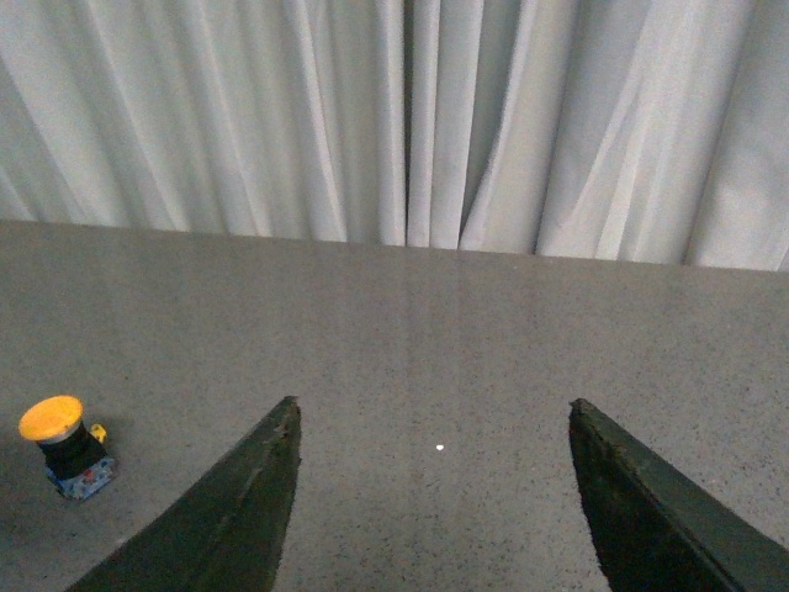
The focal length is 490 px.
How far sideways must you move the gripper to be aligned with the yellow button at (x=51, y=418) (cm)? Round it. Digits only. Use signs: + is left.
24
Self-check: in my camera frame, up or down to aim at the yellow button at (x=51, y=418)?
down
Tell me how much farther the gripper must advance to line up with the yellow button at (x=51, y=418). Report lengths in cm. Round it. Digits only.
16
